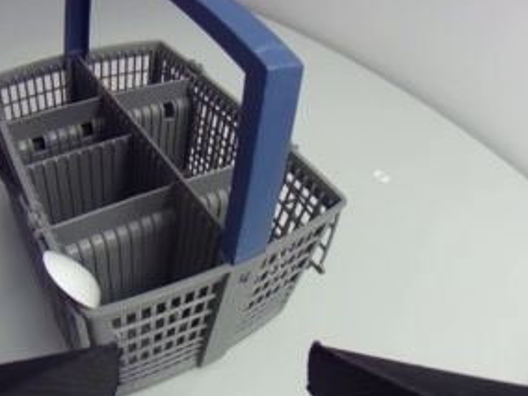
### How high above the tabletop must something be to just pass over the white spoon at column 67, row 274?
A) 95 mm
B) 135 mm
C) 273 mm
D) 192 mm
B

